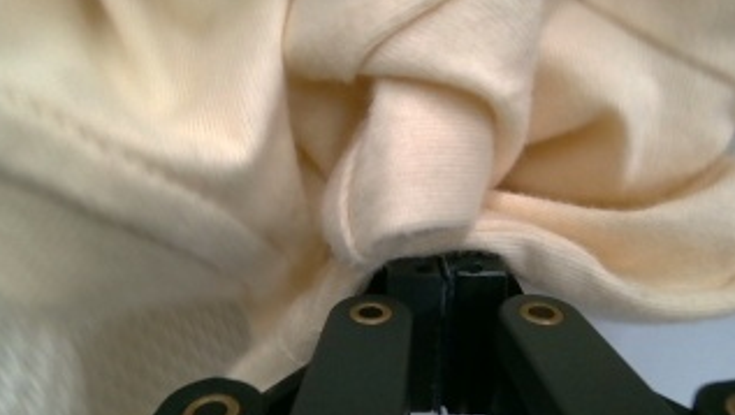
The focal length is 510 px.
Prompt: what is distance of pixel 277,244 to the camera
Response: 4.1 inches.

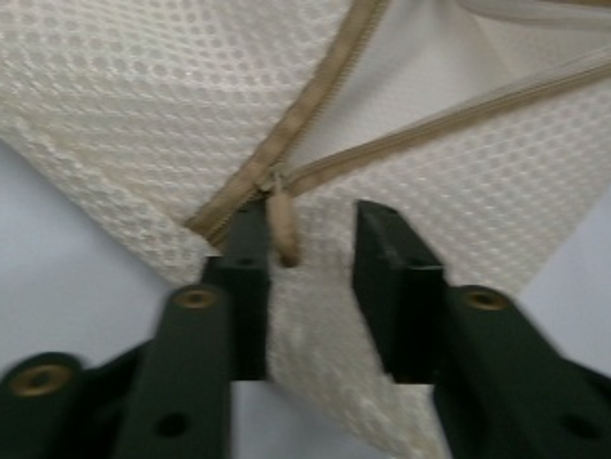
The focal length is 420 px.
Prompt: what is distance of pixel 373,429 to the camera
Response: 4.1 inches.

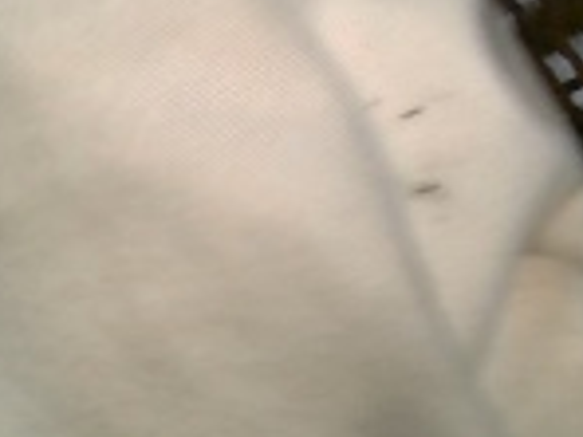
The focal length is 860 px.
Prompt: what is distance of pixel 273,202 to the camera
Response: 4.1 inches.

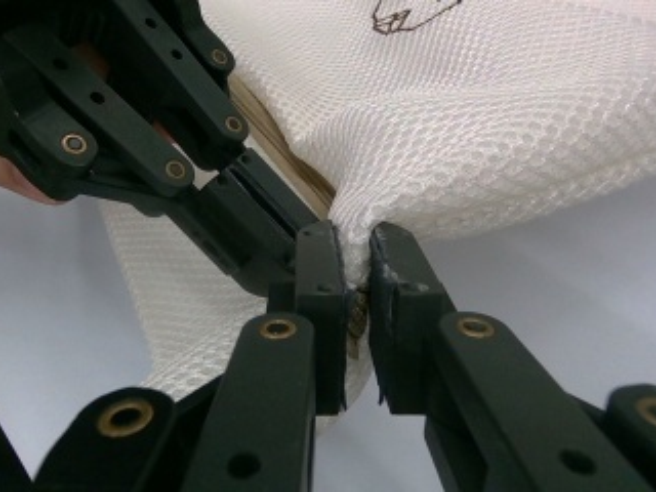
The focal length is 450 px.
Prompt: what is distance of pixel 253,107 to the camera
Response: 8.4 inches.

